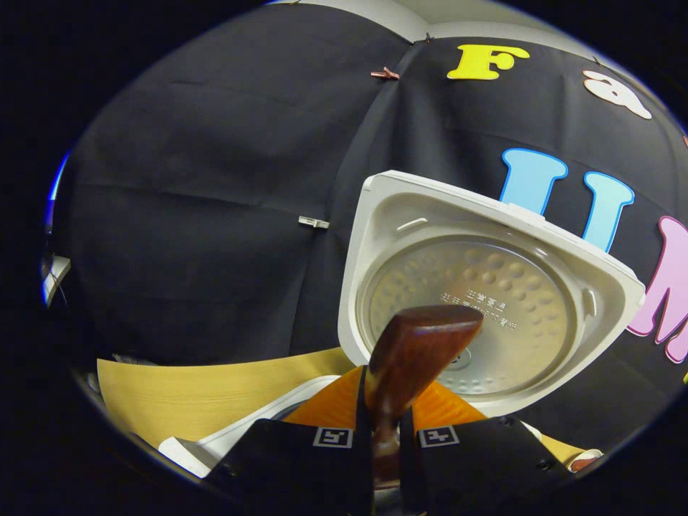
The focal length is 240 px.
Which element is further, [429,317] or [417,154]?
[417,154]

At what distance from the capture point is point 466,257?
137 millimetres

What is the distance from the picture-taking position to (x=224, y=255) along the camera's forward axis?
0.774 metres

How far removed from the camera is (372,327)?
20.8 centimetres

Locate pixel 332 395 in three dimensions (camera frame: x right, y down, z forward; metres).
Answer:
(-0.009, 0.076, 0.096)

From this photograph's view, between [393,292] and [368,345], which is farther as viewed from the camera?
[368,345]

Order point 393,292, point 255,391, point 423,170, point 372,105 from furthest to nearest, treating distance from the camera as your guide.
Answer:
point 372,105 > point 423,170 > point 255,391 > point 393,292

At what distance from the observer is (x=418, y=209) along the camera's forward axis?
14.5 cm

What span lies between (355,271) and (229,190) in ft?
2.397

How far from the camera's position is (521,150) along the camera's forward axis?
0.355 meters

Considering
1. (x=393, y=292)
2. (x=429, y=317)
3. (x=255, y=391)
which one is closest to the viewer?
(x=429, y=317)

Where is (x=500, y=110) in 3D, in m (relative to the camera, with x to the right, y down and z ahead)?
(0.359, -0.426, 0.355)

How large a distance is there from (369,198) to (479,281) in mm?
102

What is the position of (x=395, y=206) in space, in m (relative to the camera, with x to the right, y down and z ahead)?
(0.035, -0.041, 0.153)

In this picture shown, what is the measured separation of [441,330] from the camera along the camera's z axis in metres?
0.061

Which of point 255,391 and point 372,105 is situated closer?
point 255,391

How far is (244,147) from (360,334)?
2.593 feet

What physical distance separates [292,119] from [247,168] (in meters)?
0.253

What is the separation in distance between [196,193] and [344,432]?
843 mm

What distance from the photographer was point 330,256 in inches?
28.33

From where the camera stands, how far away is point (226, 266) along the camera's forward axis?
79.3cm

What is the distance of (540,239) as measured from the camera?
9.7 centimetres

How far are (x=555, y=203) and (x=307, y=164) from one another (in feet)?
2.451
